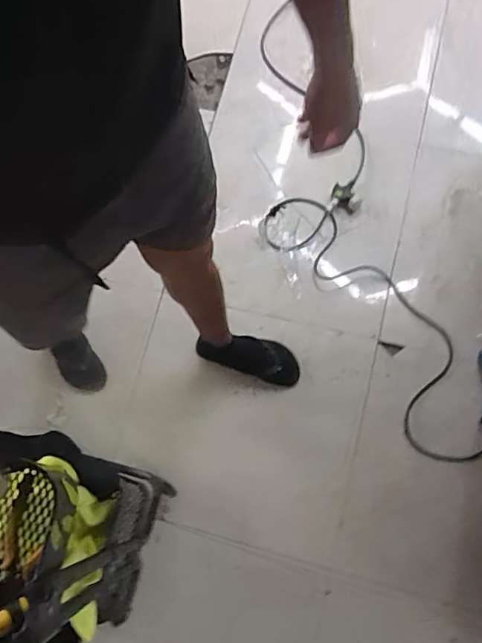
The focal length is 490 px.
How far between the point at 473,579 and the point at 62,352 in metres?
1.15

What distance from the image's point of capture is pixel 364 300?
1.39 metres

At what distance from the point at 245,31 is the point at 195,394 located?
3.825 feet

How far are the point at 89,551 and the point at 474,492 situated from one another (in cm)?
89.9

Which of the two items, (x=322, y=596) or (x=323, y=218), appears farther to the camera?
(x=323, y=218)

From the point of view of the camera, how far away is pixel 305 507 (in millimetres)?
1193

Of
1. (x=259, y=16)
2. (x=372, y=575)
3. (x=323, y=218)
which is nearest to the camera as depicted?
(x=372, y=575)

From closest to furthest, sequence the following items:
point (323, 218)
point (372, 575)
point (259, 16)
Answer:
point (372, 575) < point (323, 218) < point (259, 16)

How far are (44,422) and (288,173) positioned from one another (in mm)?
997

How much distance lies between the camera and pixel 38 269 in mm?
566

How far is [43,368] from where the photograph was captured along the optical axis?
4.175 feet

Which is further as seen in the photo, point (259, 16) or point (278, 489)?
point (259, 16)

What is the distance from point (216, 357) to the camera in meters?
1.30

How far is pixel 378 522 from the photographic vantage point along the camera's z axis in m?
1.16

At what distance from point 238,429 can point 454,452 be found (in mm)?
534

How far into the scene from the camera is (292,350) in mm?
1335

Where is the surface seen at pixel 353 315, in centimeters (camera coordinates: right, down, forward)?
(29.2, 0.0, 137.1)

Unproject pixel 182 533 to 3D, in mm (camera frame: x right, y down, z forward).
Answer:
(-148, 536, 1154)

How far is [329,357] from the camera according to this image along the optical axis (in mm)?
1333

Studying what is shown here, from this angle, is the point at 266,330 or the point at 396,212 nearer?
the point at 266,330

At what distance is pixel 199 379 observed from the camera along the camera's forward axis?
1.32 meters

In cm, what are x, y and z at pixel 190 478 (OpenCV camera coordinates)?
(-13.4, 41.7, 122.5)

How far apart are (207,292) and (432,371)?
2.174 ft
